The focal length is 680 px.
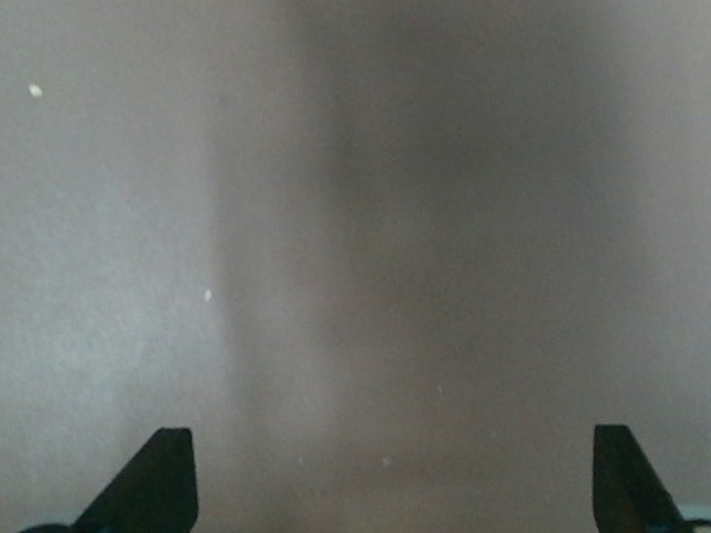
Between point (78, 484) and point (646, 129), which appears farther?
point (646, 129)

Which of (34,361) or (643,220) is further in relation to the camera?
(643,220)

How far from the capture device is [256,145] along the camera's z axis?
11.35 inches

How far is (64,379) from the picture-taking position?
11.21 inches

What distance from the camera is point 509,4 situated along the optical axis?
29.9cm

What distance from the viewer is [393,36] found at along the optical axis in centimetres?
29.3

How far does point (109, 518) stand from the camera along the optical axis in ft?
0.412

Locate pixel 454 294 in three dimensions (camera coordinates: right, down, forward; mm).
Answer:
(45, 12, 305)

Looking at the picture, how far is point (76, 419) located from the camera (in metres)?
0.287

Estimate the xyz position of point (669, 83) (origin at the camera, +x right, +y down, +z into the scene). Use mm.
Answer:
(152, -89, 313)

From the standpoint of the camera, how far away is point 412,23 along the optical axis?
0.294m

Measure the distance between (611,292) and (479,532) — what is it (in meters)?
0.126

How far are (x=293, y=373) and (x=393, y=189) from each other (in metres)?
0.090

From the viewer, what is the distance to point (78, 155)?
279 mm

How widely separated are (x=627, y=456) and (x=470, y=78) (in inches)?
8.14

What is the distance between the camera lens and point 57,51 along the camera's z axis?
275mm

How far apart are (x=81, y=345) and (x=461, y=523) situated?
18.1 cm

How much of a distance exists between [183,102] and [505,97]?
0.461 ft

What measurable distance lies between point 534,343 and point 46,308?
8.16 inches

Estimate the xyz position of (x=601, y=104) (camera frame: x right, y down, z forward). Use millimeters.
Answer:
(116, -76, 309)

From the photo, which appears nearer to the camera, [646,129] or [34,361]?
[34,361]
